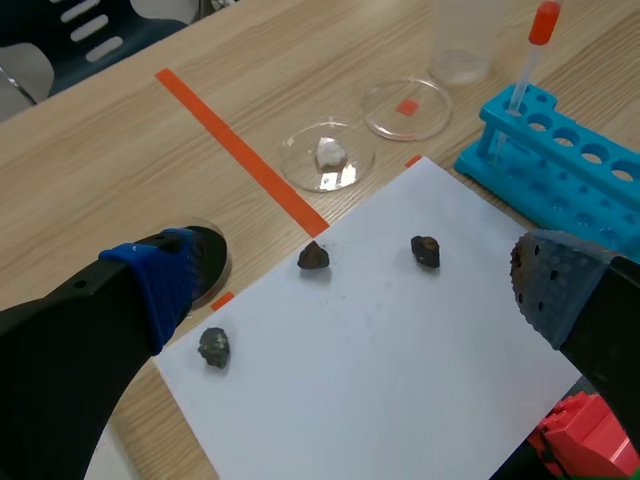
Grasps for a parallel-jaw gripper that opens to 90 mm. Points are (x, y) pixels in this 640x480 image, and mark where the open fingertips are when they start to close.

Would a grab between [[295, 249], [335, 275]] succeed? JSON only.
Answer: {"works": true}

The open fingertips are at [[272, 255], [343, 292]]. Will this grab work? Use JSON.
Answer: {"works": false, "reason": "slips"}

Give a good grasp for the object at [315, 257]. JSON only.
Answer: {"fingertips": [[286, 269], [341, 255]]}

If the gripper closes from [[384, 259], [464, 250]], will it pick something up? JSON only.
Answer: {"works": true}

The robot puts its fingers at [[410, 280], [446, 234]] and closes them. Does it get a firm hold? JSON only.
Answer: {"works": true}

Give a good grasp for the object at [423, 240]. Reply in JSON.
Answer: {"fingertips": [[401, 260], [448, 250]]}

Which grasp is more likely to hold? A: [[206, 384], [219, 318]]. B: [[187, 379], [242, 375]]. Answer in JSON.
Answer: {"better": "A", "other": "slips"}

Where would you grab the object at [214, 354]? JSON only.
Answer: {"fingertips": [[191, 352], [244, 349]]}

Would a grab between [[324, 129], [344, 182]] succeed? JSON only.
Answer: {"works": true}

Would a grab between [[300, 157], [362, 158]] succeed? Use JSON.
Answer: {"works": true}

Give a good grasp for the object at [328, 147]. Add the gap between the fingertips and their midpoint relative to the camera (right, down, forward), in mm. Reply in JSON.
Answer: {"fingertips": [[325, 175], [334, 137]], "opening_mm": 51, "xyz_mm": [6, -89, 383]}

